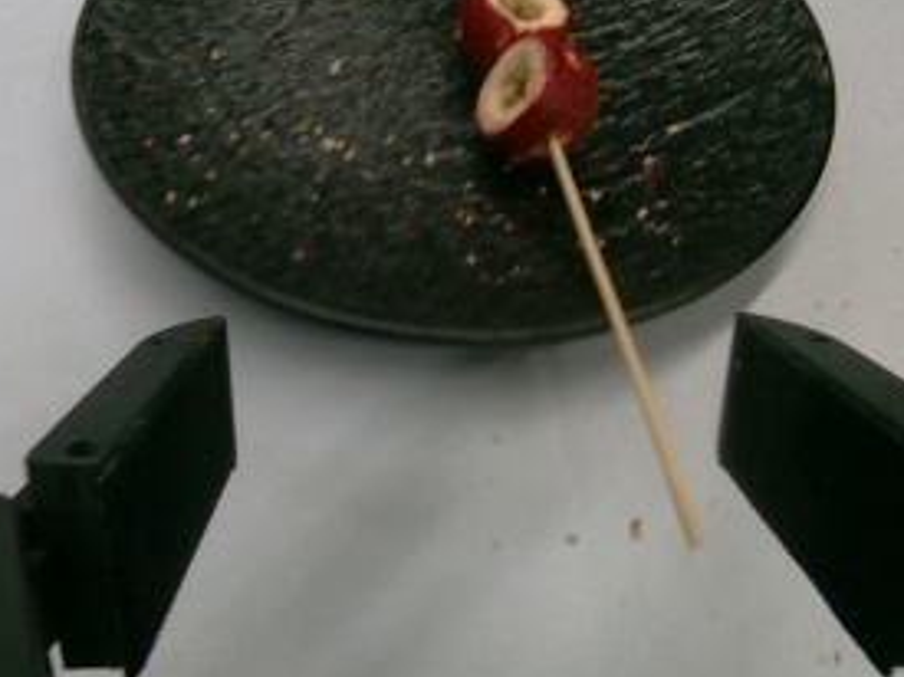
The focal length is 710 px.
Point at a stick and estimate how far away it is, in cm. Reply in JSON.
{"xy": [659, 432], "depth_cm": 15.8}
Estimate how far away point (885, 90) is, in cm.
22.3
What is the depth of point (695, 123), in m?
0.194
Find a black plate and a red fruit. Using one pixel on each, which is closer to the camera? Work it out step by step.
Black plate: pixel (277, 83), depth ≈ 20.0 cm
Red fruit: pixel (537, 96), depth ≈ 17.0 cm
Comparison: 17.0 < 20.0
Closer: red fruit
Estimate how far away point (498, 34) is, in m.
0.193
